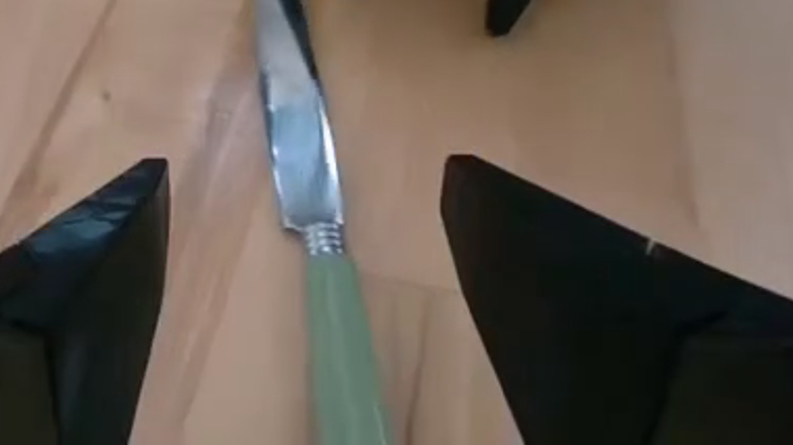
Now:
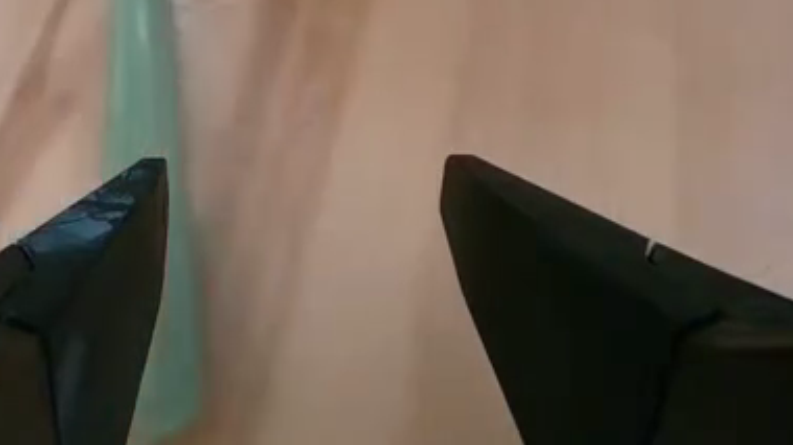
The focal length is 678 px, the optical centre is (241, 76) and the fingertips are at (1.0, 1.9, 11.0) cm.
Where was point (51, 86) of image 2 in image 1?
[41, 180]
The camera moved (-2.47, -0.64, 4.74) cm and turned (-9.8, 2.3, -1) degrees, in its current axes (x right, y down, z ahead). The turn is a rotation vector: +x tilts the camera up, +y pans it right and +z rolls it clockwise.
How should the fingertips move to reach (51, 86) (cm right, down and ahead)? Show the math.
Match in image 1: (41, 180)
Lens distortion: small
Without the rotation = (41, 180) rotated by (9.8, -2.3, 1) degrees = (13, 60)
Shift in x = 13 - 51 = -38 px
Pixels from centre = 13 - 241 = -228 px
Depth = (focal length × move right - pixels from centre × move ahead) / shift = (678 × (-2.47) - (-228) × 4.74) / (-38) = (-1674.66 - (-1080.72)) / (-38) = -593.94 / (-38) = 15.6 cm
Right of the camera = (x - centre x) × depth / focal length = (51 - 241) × 15.6 / 678 = -4.4 cm
Down from the camera = (y - centre y) × depth / focal length = (86 - 76) × 15.6 / 678 = 0.2 cm
Offset = (right, down, depth) - fingertips = (-4.4, 0.2, 15.6) - (1.0, 1.9, 11.0) = (-5.4, -1.7, 4.6) cm
Would the fingertips close on that exact spot? no
